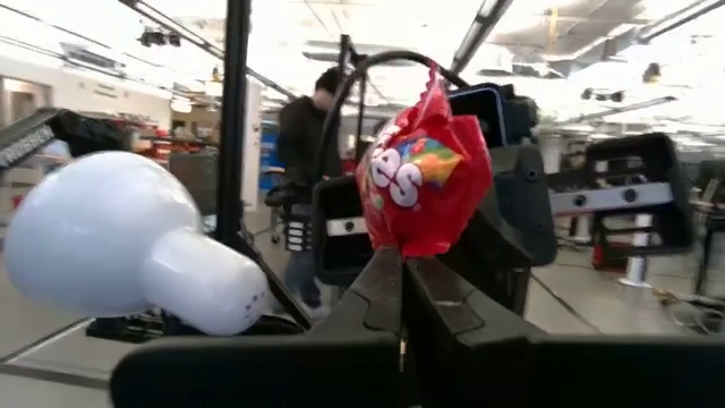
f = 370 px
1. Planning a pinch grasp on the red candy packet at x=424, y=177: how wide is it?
It measures about 3.5 cm.
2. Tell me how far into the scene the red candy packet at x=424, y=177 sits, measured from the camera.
That's 10.0 cm.
